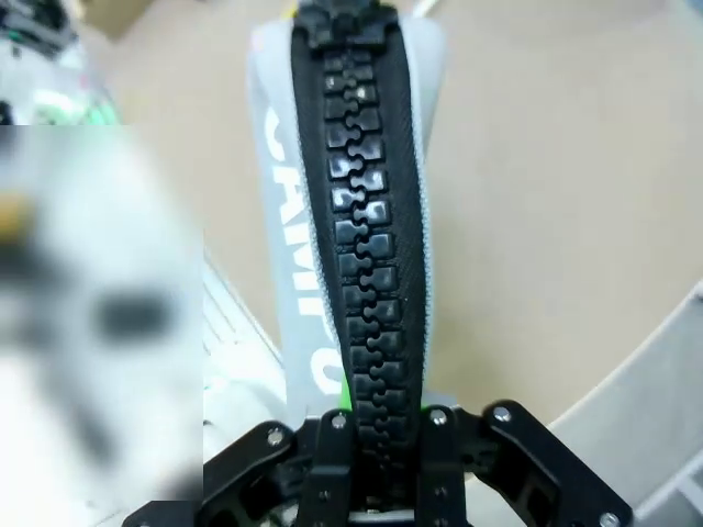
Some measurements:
How much farther off is point column 100, row 68 than point column 604, row 400? Reply in plain English.
The depth of point column 100, row 68 exceeds that of point column 604, row 400 by 14.9 centimetres.
how far past point column 556, row 475 is point column 661, row 359, depth-wise
Reply in plain English.
Seen from the camera, point column 661, row 359 lies further off than point column 556, row 475 by about 23.2 centimetres.
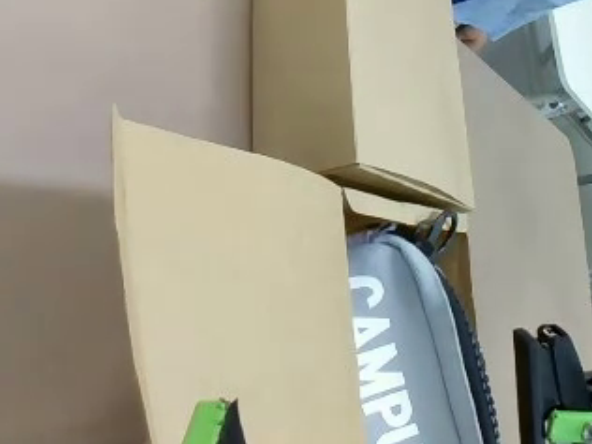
how far past point column 178, row 306 is point column 107, row 51, depth-wise
Reply in plain English.
Seen from the camera, point column 107, row 51 lies further off than point column 178, row 306 by about 14.7 centimetres.
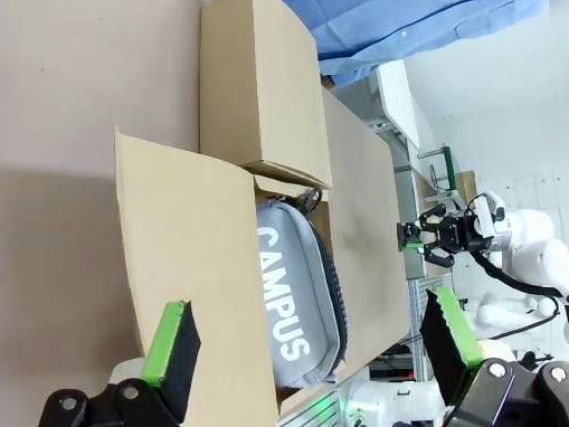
how far past point column 525, row 398 is point column 105, row 382, depth-wise
Reply in plain English.
Seen from the camera, point column 105, row 382 lies further off than point column 525, row 398 by about 21.8 centimetres.
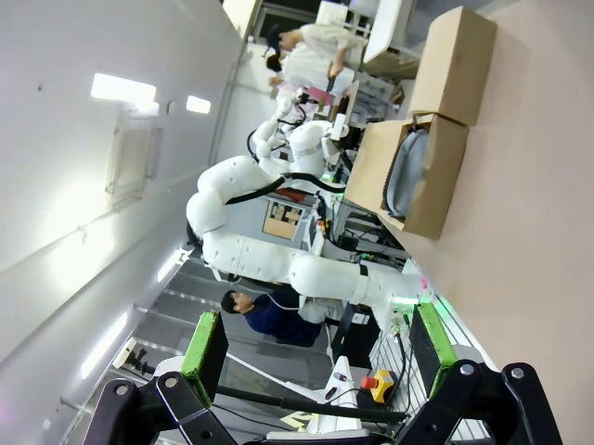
how far past point column 92, row 92 is point column 244, row 122, depth-wise
Reply in plain English.
Seen from the camera, point column 244, row 122 lies further off than point column 92, row 92 by about 324.2 centimetres.
